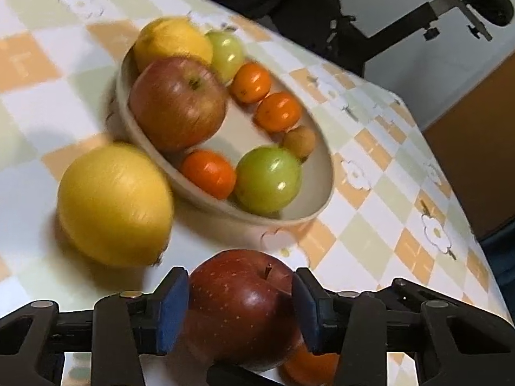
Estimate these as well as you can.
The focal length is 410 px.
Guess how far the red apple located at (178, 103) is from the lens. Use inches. 9.2 in
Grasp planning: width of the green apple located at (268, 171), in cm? 4.4 cm
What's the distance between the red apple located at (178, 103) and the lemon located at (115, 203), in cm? 8.3 cm
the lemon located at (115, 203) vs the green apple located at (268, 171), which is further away The green apple
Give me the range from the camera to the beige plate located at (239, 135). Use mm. 336 mm
